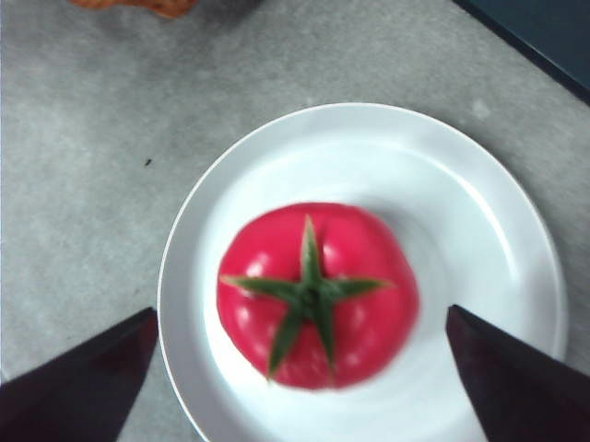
**Camera-to-point (232, 16) range?
Options: 39.2 centimetres | 25.4 centimetres**
25.4 centimetres

**Estimate how far from the lens point (263, 65) is.
Options: 113.9 centimetres | 52.6 centimetres | 11.2 centimetres | 24.3 centimetres**
24.3 centimetres

**Report the depth value at point (84, 134).
Options: 13.0 centimetres | 3.1 centimetres | 6.3 centimetres | 26.7 centimetres**
26.7 centimetres

